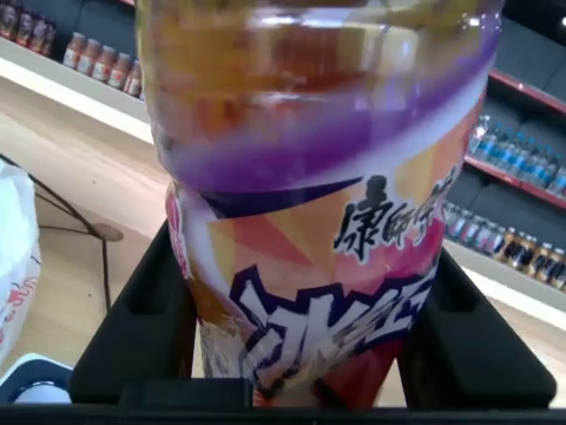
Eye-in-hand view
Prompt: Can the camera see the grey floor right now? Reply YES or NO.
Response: NO

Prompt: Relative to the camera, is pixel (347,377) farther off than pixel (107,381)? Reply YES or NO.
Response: YES

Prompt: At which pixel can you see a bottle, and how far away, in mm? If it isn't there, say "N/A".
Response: (321,177), 58 mm

